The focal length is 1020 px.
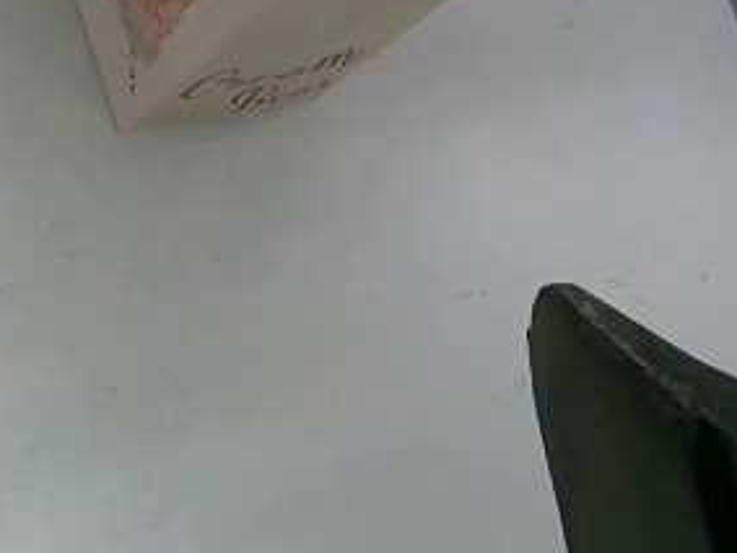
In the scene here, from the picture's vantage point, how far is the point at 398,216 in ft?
1.632

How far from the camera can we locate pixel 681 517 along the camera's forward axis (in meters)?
0.097

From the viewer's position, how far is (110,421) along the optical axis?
38.3cm

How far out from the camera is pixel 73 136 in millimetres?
401

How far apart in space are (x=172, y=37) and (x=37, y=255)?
0.319 ft

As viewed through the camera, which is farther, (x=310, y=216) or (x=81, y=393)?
(x=310, y=216)

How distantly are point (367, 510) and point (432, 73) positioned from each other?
0.228 meters

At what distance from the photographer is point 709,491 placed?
0.297 feet

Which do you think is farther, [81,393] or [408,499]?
[408,499]

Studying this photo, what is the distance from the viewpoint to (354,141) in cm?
49.2

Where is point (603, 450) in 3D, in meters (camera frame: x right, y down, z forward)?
(0.026, 0.019, 0.120)

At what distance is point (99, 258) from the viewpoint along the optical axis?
0.396 meters

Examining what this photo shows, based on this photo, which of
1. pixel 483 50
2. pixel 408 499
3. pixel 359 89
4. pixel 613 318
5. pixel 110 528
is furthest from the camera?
pixel 483 50

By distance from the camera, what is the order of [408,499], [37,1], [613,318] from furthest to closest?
[408,499] → [37,1] → [613,318]

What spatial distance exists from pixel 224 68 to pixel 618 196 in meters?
0.305

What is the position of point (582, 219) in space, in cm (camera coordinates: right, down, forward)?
(11.9, -3.3, 58.1)

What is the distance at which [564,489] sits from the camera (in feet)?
0.452

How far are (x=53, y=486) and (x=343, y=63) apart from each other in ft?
0.689

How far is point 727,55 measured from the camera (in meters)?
0.722

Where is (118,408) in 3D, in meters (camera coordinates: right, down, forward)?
(-0.095, 0.050, 0.386)

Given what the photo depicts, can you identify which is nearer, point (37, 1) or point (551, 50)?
point (37, 1)

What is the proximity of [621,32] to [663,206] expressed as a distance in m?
0.116

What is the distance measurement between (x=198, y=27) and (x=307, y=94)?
0.115 metres
